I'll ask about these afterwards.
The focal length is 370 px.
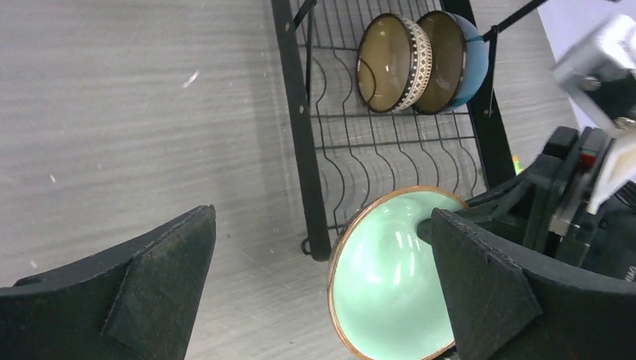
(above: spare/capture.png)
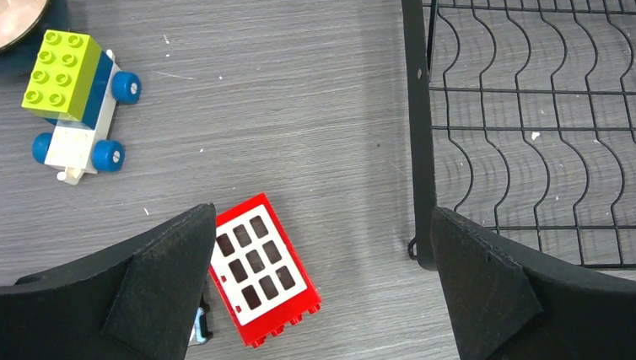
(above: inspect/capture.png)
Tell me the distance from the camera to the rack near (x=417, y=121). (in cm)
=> 28.6 cm.
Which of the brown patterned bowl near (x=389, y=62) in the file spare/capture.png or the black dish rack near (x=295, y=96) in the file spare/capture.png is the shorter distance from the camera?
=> The black dish rack.
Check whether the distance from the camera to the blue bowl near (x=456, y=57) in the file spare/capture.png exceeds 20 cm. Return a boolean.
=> True
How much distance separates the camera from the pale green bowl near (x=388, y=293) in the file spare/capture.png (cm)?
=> 26.4 cm.
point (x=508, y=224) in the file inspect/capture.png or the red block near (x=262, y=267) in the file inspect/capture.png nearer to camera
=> The red block near (x=262, y=267) in the file inspect/capture.png.
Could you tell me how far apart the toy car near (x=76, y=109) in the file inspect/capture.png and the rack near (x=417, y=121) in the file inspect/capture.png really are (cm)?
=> 26.0 cm.
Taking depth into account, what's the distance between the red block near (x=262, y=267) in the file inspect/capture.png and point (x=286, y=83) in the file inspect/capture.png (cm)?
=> 17.2 cm.
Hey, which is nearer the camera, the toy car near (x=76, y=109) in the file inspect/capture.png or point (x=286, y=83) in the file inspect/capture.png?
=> The toy car near (x=76, y=109) in the file inspect/capture.png.
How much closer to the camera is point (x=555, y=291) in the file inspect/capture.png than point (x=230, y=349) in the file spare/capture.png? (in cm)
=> 28.4 cm.
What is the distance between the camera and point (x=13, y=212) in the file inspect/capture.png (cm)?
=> 30.9 cm.
